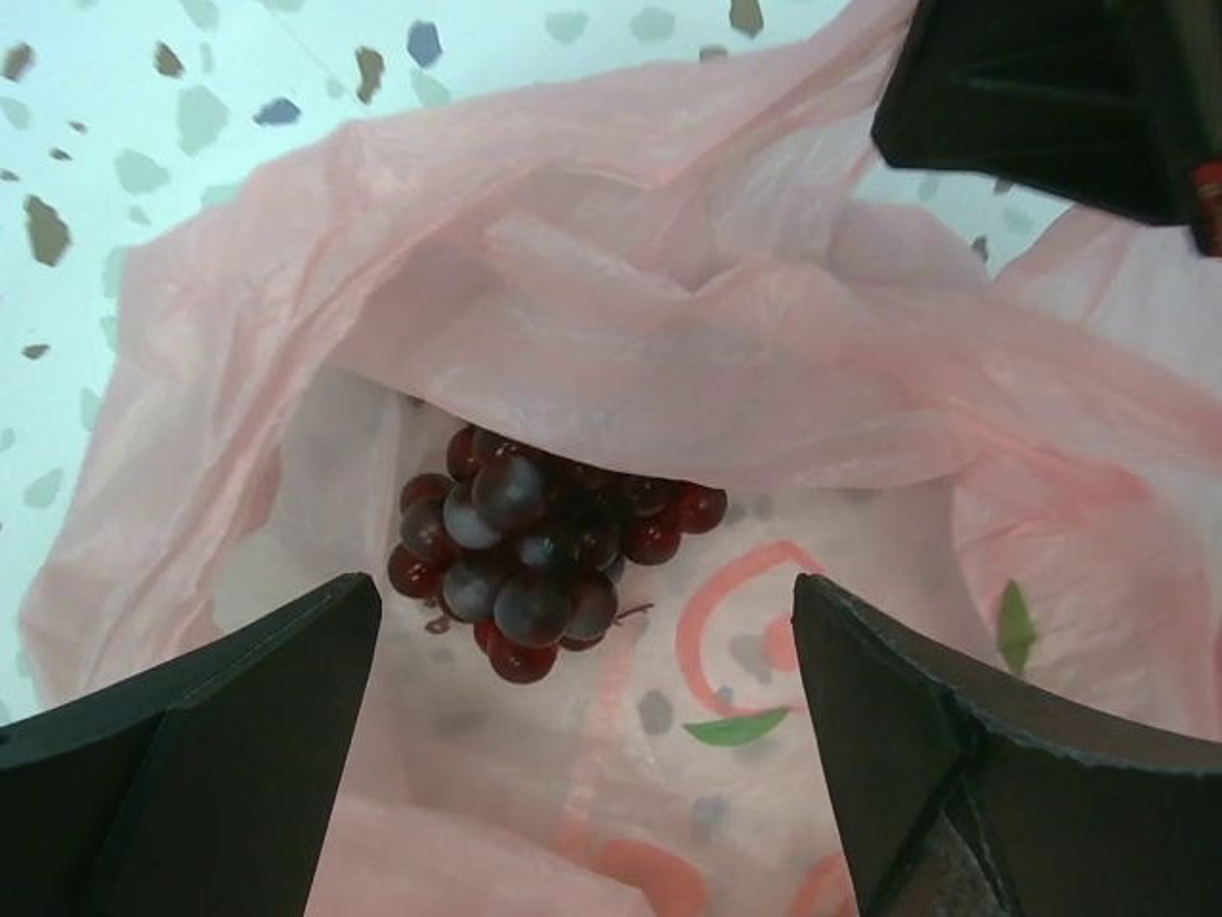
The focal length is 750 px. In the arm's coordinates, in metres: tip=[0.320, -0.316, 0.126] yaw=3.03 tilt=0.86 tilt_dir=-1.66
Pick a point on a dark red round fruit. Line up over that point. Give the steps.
Dark red round fruit: at (426, 486)
Spot straight below the gripper: (598, 553)
Gap right in the picture ≈ -0.054 m
Gap up in the picture ≈ 0.018 m
Picture right, in the arm's axes = (cos(yaw), sin(yaw)) = (cos(3.03), sin(3.03)) = (-0.994, 0.111)
Picture up, in the arm's axes = (-sin(yaw), cos(yaw)) = (-0.111, -0.994)
Move = gap right × picture right + gap up × picture up = -0.054 × (-0.994, 0.111) + 0.018 × (-0.111, -0.994) = (0.052, -0.024) m
Target = tip + move = (0.320, -0.316) + (0.052, -0.024) = (0.372, -0.340) m
Length of the move = √(0.052² + (-0.024)²) = 0.057 m
Lined up before moving (within 0.02 m)? 0.057 ≥ 0.02, so no
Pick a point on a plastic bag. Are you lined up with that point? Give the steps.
Plastic bag: at (579, 218)
Spot straight below the gripper: (598, 553)
Gap right in the picture ≈ -0.002 m
Gap up in the picture ≈ 0.083 m
Picture right, in the arm's axes = (cos(yaw), sin(yaw)) = (cos(3.03), sin(3.03)) = (-0.994, 0.111)
Picture up, in the arm's axes = (-sin(yaw), cos(yaw)) = (-0.111, -0.994)
Move = gap right × picture right + gap up × picture up = -0.002 × (-0.994, 0.111) + 0.083 × (-0.111, -0.994) = (-0.007, -0.083) m
Target = tip + move = (0.320, -0.316) + (-0.007, -0.083) = (0.313, -0.399) m
Length of the move = √((-0.007)² + (-0.083)²) = 0.083 m
Lined up (within 0.02 m)? 0.083 ≥ 0.02, so no
